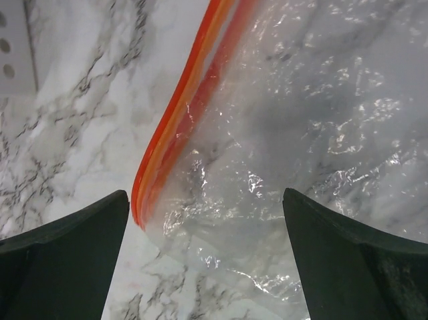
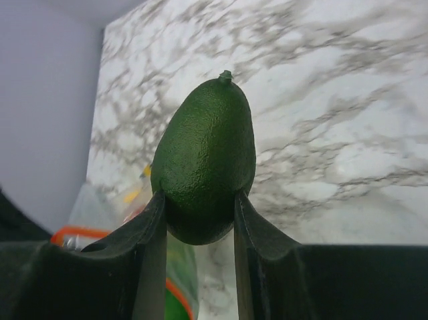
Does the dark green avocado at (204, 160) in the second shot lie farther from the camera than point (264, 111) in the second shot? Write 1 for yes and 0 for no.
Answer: 0
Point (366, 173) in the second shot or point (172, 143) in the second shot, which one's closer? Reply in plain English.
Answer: point (172, 143) in the second shot
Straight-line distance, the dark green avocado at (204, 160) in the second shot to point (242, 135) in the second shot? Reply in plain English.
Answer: Approximately 1 inch.
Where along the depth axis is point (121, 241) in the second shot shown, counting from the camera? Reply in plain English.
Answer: The depth is 3 inches.
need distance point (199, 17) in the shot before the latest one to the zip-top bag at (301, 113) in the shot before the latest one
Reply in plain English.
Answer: It comes to 3 inches.
